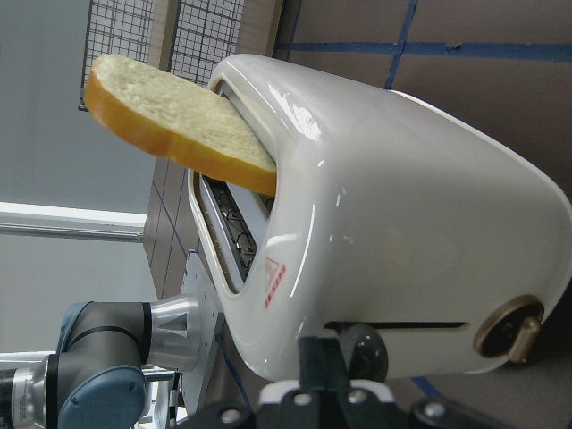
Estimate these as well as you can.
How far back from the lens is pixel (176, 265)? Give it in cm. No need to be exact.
105 cm
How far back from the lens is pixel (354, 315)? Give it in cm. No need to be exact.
17 cm
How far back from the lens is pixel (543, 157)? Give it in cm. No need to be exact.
24 cm
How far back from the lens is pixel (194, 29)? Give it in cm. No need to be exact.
71 cm
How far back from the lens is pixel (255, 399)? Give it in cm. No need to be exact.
57 cm
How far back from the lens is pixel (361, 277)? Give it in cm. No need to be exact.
16 cm
